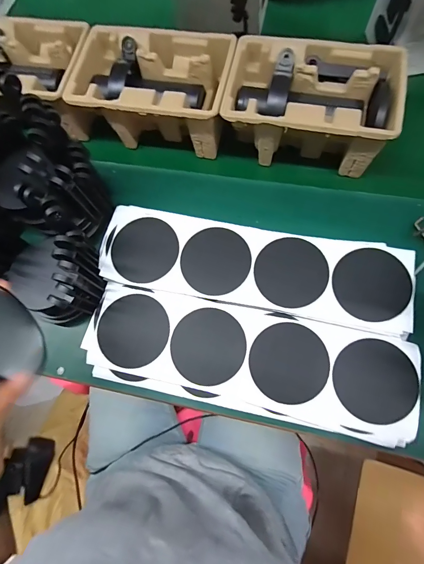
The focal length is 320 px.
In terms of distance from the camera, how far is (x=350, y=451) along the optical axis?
985 millimetres

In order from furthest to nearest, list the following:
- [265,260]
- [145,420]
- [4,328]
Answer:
[145,420], [265,260], [4,328]

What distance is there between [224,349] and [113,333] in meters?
0.148

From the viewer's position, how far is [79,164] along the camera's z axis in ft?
1.297

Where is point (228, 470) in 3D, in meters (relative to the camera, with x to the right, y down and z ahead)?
(0.023, 0.264, 0.444)

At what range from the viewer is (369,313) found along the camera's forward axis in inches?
15.36

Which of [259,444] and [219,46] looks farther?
[259,444]

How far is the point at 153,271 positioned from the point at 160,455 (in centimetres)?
26.4

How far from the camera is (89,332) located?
0.429 m

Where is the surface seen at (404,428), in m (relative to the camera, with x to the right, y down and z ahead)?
(0.218, 0.167, 0.361)

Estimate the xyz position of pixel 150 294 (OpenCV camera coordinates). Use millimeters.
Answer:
(-84, 17, 434)

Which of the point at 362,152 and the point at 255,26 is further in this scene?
the point at 255,26

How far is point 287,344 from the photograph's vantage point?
39.5cm

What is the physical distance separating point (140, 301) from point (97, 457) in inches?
12.99

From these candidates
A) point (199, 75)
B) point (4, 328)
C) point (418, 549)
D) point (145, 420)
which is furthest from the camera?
point (145, 420)

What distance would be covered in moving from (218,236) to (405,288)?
9.66 inches

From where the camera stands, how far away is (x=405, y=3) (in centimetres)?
44.7

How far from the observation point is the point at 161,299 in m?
0.436

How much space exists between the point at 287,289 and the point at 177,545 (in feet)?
0.938

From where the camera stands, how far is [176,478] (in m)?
0.397

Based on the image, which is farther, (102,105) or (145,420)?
(145,420)

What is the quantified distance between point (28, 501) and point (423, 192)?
0.757m

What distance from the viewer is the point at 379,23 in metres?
0.523
